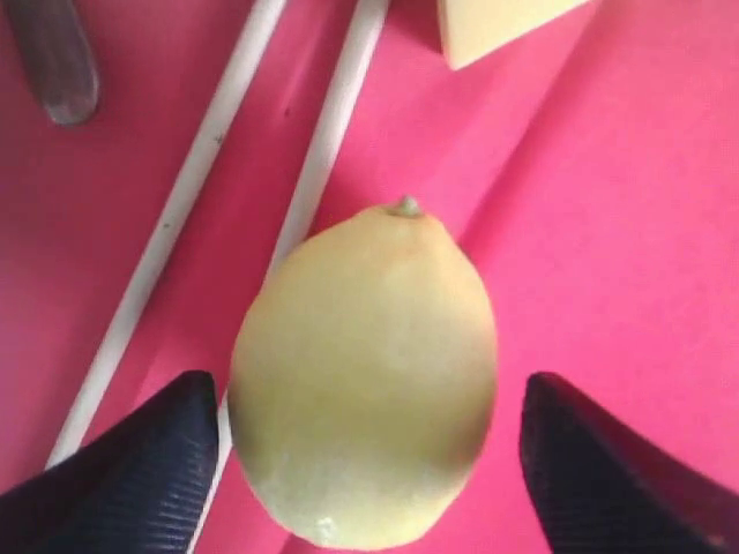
**Question:** how much do we translate the arm in the plane normal to the approach direction to target the yellow cheese wedge @ <476, 25>
[inches] Number only. Positive means right and up.
**Answer:** (+0.7, +3.0)

**Question:** How far is the yellow cheese wedge @ <476, 25> from where the picture was taken? [inches] Number only.
**Answer:** 3.9

